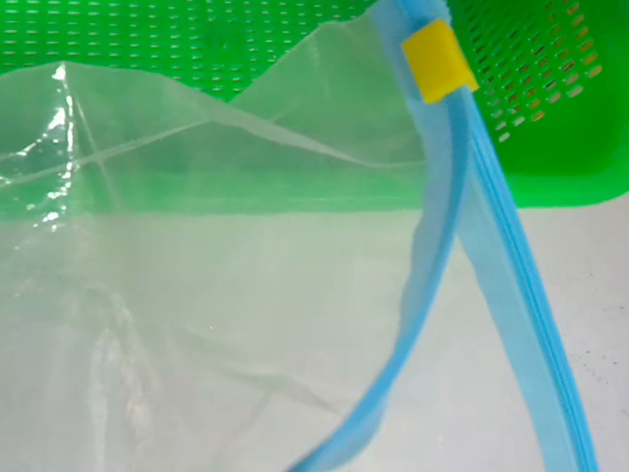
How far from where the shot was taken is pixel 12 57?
0.30 metres

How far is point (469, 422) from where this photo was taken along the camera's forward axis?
0.33 metres

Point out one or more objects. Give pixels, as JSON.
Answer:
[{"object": "yellow slider", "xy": [436, 59]}]

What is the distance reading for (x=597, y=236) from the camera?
0.40 meters

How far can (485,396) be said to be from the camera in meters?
0.34

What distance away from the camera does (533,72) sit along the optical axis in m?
0.35

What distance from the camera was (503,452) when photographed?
1.083ft

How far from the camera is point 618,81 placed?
0.31 metres
